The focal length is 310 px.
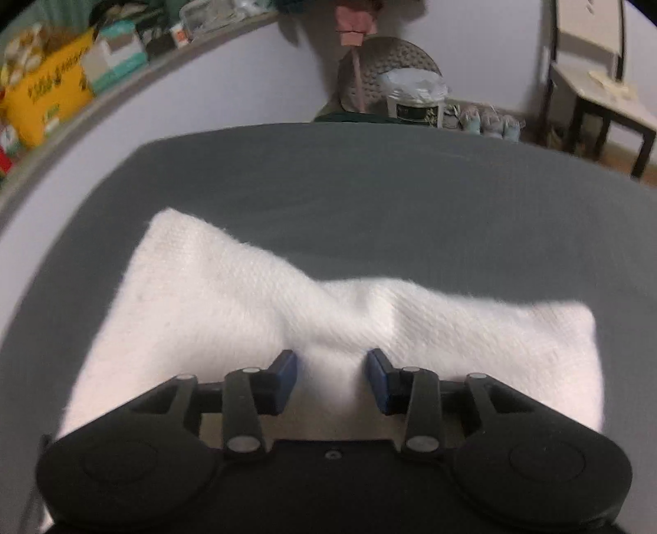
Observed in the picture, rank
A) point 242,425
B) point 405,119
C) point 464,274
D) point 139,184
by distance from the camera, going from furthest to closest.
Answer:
point 405,119 → point 139,184 → point 464,274 → point 242,425

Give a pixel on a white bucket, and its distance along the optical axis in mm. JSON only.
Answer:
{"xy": [415, 98], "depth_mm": 889}

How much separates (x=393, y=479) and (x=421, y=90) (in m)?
1.128

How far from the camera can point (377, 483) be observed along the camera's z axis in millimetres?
48

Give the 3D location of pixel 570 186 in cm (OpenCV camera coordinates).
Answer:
(26.0, -10.5, 24.2)

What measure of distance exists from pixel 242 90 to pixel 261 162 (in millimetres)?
653

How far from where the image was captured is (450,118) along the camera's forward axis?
107.1 cm

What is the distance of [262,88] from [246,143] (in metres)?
0.670

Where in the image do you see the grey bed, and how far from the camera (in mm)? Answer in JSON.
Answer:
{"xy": [369, 185], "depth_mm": 282}

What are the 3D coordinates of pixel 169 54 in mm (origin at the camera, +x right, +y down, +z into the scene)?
(-384, -539, 487)

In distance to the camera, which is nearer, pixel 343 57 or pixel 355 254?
pixel 355 254

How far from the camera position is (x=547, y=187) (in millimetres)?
245

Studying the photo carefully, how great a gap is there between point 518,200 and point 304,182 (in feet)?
0.712

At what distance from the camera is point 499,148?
0.291 meters

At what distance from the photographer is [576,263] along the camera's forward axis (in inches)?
7.59

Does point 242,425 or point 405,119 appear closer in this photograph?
point 242,425

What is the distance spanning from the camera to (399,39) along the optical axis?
0.996 metres

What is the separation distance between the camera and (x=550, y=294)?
0.184 m

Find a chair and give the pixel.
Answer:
[599,90]

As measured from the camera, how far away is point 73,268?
1.082 feet
